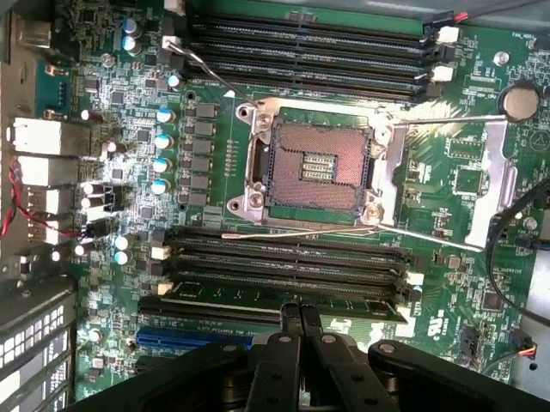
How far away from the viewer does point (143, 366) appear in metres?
0.209

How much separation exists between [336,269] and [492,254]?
3.43 inches

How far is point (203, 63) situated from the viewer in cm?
18.8

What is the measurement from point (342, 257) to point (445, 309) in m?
0.075

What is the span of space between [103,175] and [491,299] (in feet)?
0.831

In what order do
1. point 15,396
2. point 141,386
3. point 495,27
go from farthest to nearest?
point 495,27
point 15,396
point 141,386

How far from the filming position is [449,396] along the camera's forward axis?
8.3cm

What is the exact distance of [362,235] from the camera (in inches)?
8.12

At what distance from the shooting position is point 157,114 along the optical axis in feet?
0.627

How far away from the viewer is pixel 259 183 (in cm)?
20.1

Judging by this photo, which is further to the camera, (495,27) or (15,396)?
(495,27)

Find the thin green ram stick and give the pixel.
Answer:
(284, 300)

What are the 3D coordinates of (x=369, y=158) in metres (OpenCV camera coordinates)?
(0.056, -0.030, 0.199)

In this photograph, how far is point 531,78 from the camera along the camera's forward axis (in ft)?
0.640

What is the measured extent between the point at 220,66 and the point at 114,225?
4.53 inches

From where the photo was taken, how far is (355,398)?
7.3 cm

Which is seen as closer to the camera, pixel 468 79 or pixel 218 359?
pixel 218 359

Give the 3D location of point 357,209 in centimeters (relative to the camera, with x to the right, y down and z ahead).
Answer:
(4.9, 0.0, 20.3)
